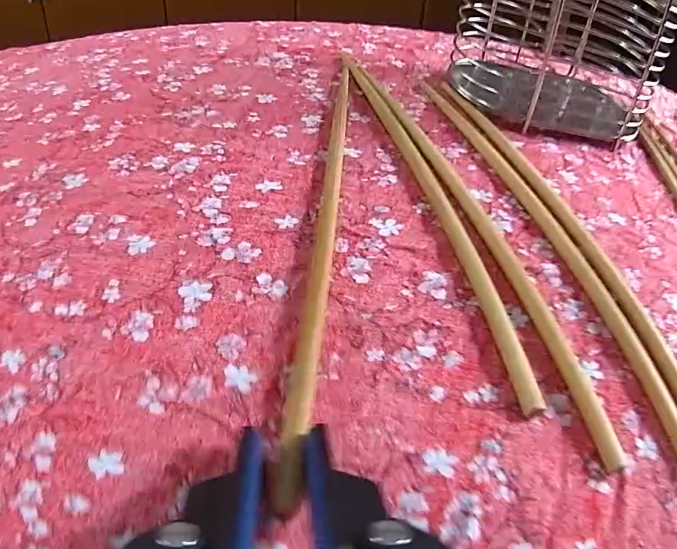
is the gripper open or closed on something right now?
Its jaws are closed around the end of one stick.

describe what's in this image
A gripper with blue-lined jaws holds one of several wooden chopsticks lying on a pink floral cloth, with a metal wire holder behind them.

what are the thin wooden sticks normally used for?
picking up food

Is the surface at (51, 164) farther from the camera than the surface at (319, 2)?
no

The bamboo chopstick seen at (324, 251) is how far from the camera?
0.172 meters

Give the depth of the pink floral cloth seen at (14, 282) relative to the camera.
0.152 meters

